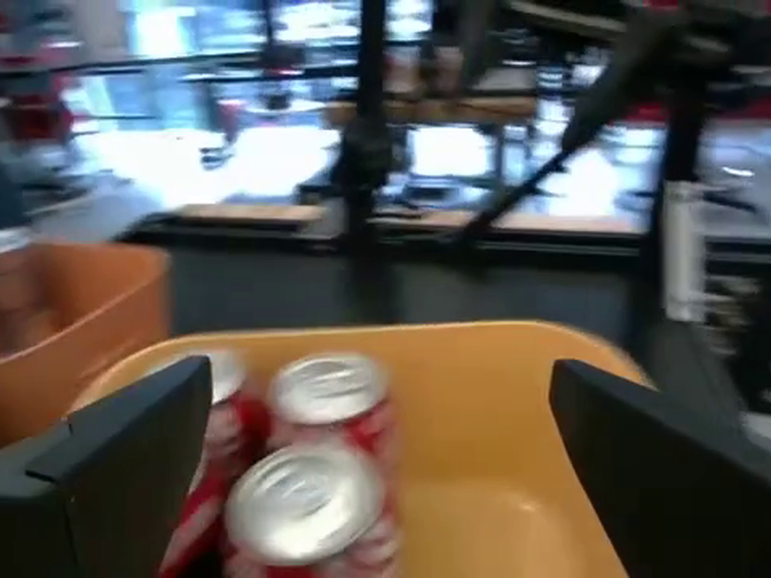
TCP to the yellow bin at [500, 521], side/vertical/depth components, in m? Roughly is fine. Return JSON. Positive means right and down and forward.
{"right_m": 0.09, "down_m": 0.18, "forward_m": 0.15}

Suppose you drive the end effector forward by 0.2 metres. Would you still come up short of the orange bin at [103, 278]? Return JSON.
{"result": true}

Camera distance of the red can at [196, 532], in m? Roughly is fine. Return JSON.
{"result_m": 0.25}

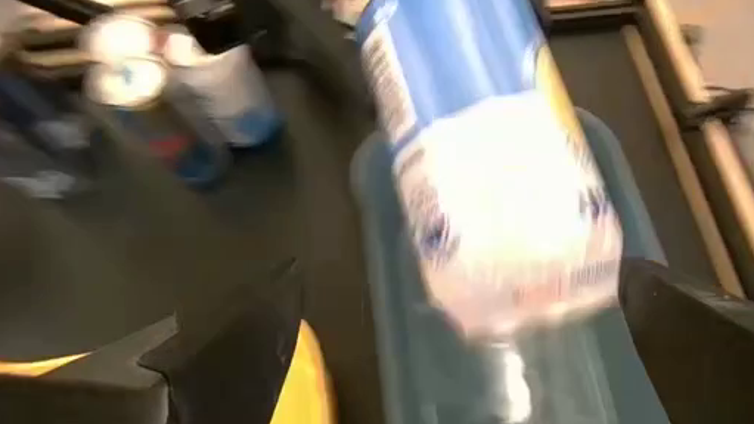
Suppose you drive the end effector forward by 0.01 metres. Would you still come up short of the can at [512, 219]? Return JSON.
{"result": true}

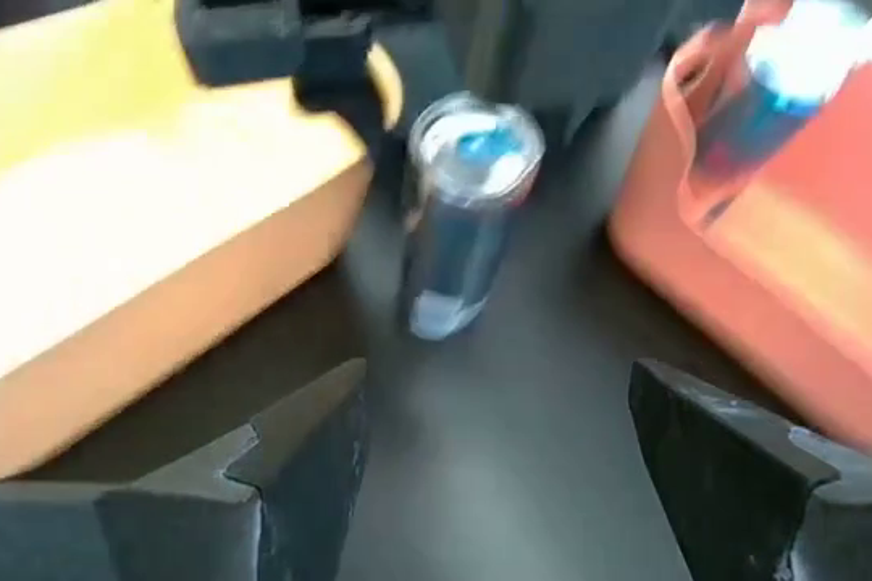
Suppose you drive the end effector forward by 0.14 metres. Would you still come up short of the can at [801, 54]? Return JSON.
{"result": true}

